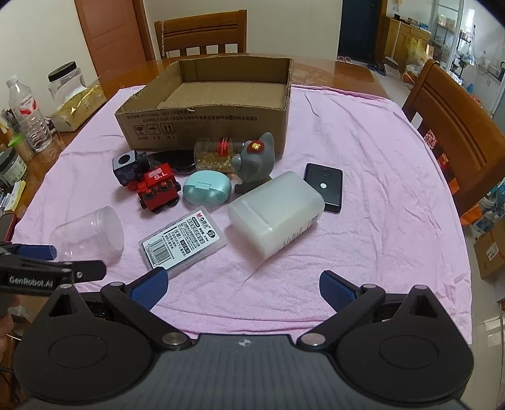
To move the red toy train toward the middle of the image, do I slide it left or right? Right.
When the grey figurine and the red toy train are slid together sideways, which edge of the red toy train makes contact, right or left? Right.
